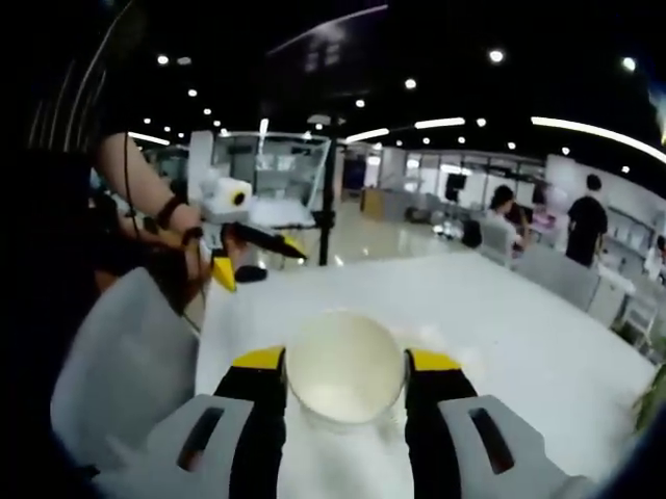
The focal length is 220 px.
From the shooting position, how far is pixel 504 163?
3.971 metres

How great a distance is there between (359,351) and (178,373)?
0.318 metres

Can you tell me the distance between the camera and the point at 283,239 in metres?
0.376

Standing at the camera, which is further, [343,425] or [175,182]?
[175,182]

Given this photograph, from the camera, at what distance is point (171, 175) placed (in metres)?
4.517

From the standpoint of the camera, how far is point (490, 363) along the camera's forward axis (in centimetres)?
33.1

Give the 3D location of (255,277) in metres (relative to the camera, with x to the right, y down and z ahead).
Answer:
(-0.240, 0.065, 0.565)

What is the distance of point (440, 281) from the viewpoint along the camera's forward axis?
685 mm

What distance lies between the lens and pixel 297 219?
24.31 inches

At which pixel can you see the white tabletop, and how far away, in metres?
[500,312], 0.511 metres

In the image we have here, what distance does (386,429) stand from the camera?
0.728 feet

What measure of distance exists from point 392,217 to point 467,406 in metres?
5.475

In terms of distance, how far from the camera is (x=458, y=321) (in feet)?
1.545

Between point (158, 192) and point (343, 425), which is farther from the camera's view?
point (158, 192)

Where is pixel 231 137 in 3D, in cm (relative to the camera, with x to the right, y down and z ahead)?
(-319.9, -329.7, 508.4)

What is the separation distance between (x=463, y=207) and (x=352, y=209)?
3078mm

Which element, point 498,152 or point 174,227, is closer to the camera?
point 174,227

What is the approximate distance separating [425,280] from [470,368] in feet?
1.255
